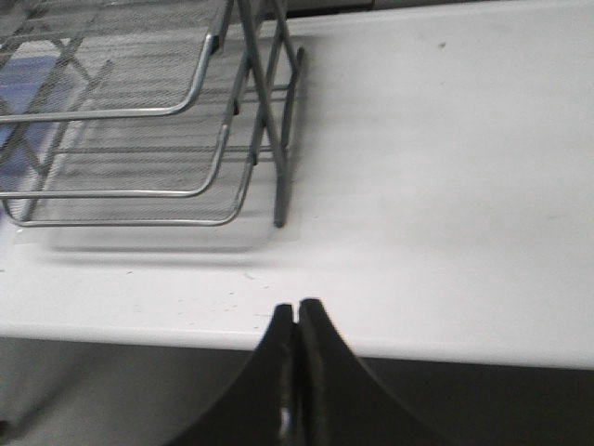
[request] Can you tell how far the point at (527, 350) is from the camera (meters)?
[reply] The depth is 0.342 m.
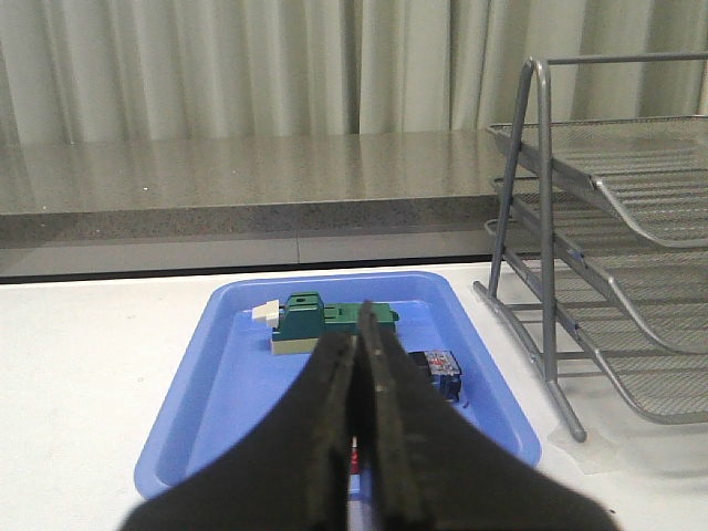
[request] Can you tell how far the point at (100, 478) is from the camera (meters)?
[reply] The depth is 0.384 m.
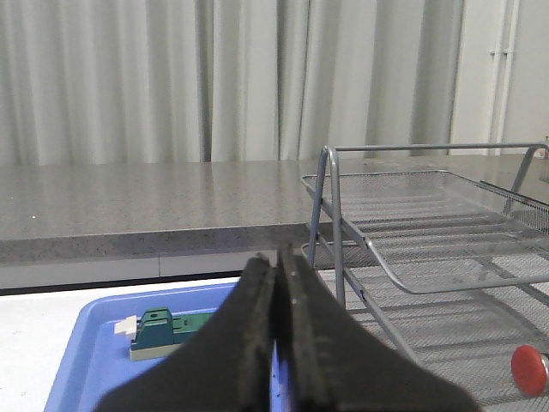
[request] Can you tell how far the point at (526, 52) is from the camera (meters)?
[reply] The depth is 1.333 m.
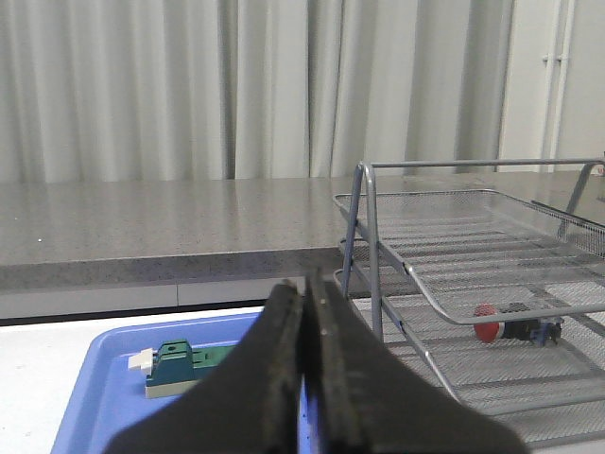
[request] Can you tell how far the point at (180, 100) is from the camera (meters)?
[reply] The depth is 1.141 m.
